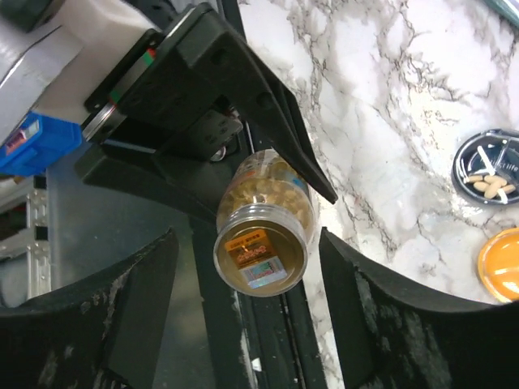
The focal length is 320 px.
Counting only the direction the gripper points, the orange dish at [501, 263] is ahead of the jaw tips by six centimetres.
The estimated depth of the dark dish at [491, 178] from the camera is thirty-one centimetres.
